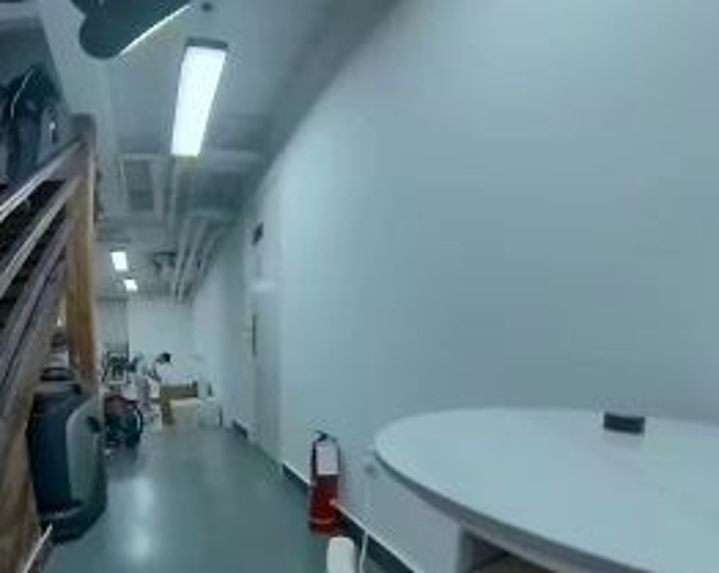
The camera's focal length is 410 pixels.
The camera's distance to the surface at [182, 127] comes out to 2.46 meters.
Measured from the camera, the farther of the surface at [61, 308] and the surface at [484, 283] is the surface at [61, 308].
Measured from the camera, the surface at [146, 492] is 1.94 meters away.
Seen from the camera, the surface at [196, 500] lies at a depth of 1.90 meters.
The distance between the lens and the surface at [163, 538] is 1.41 meters.
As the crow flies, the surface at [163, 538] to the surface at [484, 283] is 1.60 meters.
